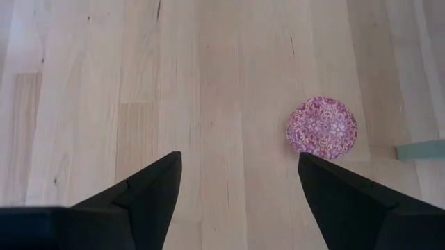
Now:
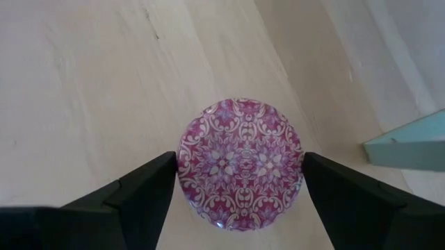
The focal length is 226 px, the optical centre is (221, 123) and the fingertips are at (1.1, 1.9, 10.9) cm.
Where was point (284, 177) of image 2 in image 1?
[345, 136]
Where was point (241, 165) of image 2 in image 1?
[323, 127]
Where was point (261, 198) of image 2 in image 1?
[332, 144]
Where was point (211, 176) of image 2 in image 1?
[308, 129]
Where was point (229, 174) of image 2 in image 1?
[316, 130]
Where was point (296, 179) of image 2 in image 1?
[351, 139]
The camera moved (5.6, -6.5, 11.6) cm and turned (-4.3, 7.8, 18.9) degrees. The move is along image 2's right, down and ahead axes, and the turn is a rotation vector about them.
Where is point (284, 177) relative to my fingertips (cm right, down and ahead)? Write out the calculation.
Same point in image 1: (345, 136)
Lens distortion: small
Corrected for the turn = (345, 136) rotated by (4.3, -7.8, -18.9) degrees = (304, 85)
Disparity in y = 85 - 177 = -92 px
Pixels from centre = 85 - 123 = -38 px
Depth = (focal length * move down - pixels from centre * move ahead) / disparity = (226 * (-6.5) - (-38) * 11.6) / (-92) = (-1469 - (-440.8)) / (-92) = -1028.2 / (-92) = 11.2 cm
Right of the camera = (x - centre x) * depth / focal length = (284 - 221) * 11.2 / 226 = 3.1 cm
Down from the camera = (y - centre y) * depth / focal length = (177 - 123) * 11.2 / 226 = 2.7 cm
From the fingertips = (right, down, depth) - fingertips = (3.1, 2.7, 11.2) - (1.1, 1.9, 10.9) = (2.0, 0.8, 0.3) cm
If I closed now, would that point be between the fingertips? maybe
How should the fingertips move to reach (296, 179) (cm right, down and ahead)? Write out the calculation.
Same point in image 1: (351, 139)
Lens distortion: small
Corrected for the turn = (351, 139) rotated by (4.3, -7.8, -18.9) degrees = (309, 86)
Disparity in y = 86 - 179 = -93 px
Pixels from centre = 86 - 123 = -37 px
Depth = (focal length * move down - pixels from centre * move ahead) / disparity = (226 * (-6.5) - (-37) * 11.6) / (-93) = (-1469 - (-429.2)) / (-93) = -1039.8 / (-93) = 11.2 cm
Right of the camera = (x - centre x) * depth / focal length = (296 - 221) * 11.2 / 226 = 3.7 cm
Down from the camera = (y - centre y) * depth / focal length = (179 - 123) * 11.2 / 226 = 2.8 cm
From the fingertips = (right, down, depth) - fingertips = (3.7, 2.8, 11.2) - (1.1, 1.9, 10.9) = (2.6, 0.9, 0.3) cm
If I closed now, would that point be between the fingertips? maybe
